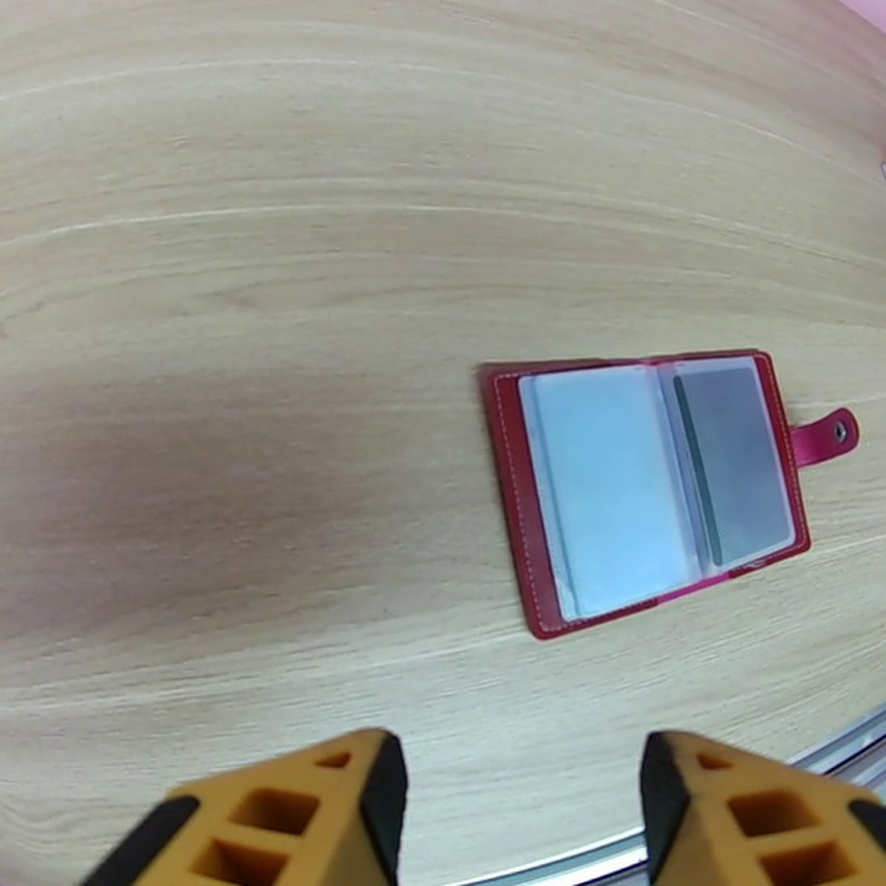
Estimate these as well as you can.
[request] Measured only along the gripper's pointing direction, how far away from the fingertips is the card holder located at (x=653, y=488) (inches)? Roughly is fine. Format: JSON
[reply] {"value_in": 6}
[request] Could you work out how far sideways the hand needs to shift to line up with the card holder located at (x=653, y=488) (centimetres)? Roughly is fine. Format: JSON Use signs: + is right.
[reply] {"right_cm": 6}
